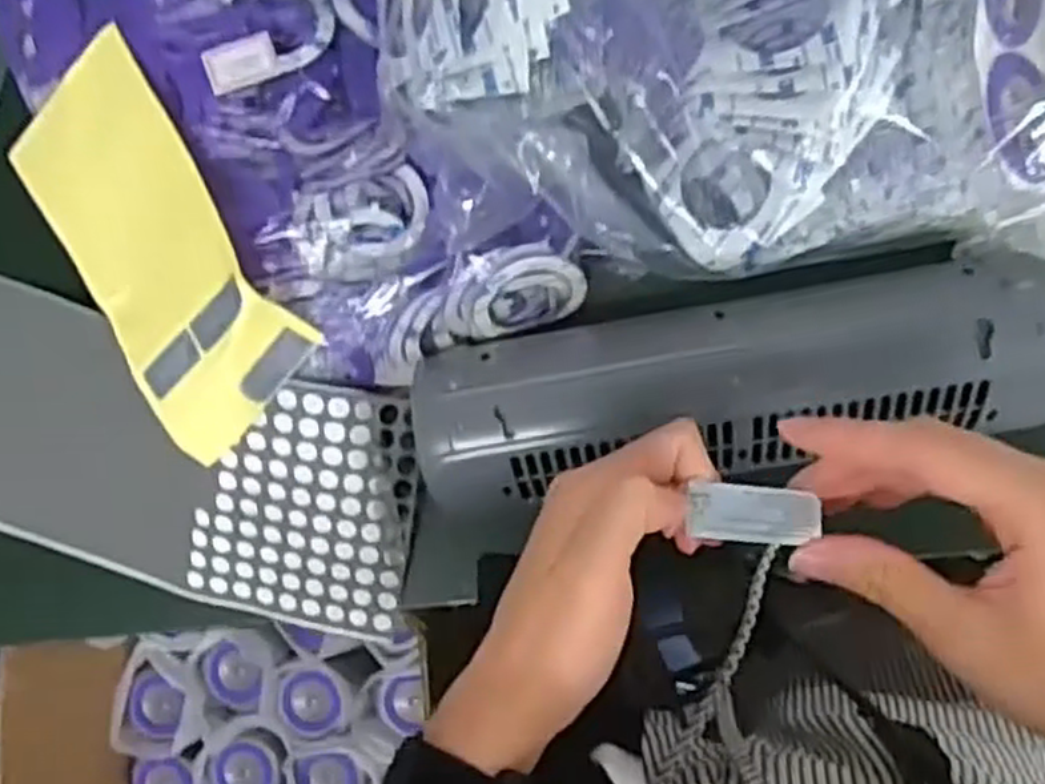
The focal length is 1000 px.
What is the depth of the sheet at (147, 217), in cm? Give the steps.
Opposite edges: (50, 93), (262, 413)
Real span ≈ 20.0 cm
Span in the image = √((262 - 50)² + (413 - 93)²) = 384 px
Depth = focal length × real span / span in the image = 1000 × 20.0 / 384 = 52.1 cm
